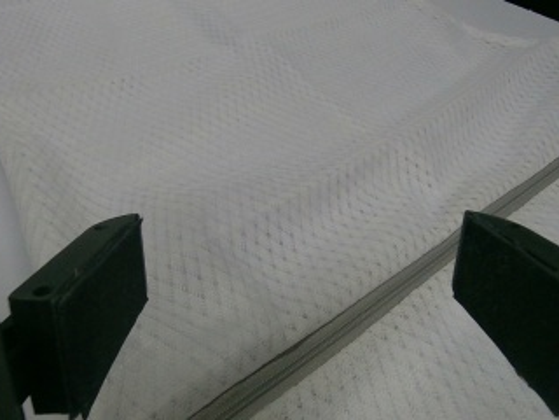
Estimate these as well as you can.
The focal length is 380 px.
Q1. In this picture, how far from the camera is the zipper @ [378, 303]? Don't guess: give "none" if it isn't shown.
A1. 16.3 cm

